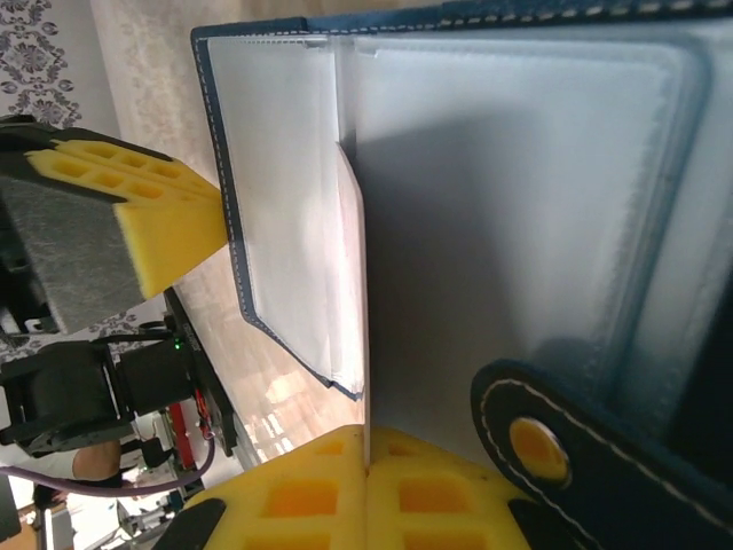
Which of the spot at pixel <26, 210> and the spot at pixel <554, 215> is at the greater distance from the camera?
1) the spot at pixel <26, 210> 2) the spot at pixel <554, 215>

1

Find the distance between the spot at pixel <75, 207> and the camera.
1) 7 centimeters 2) 60 centimeters 3) 29 centimeters 4) 14 centimeters

4

Judging from the image, how far is the spot at pixel <554, 328> from the spot at pixel <75, 207>?
1) 14 centimeters 2) 7 centimeters

1

From this vantage point, how far off is the spot at pixel <554, 328>?
1) 7 centimeters 2) 4 centimeters

1

What's the z-distance of the spot at pixel <561, 473> from the camera?
1) 9 centimeters 2) 6 centimeters 3) 2 centimeters 4) 4 centimeters

2

What's the camera's distance to the spot at pixel <18, 60>?
1) 50 centimeters 2) 30 centimeters

1

Depth of the spot at pixel <93, 521> from the viewer?
1) 734 centimeters 2) 301 centimeters 3) 470 centimeters

2

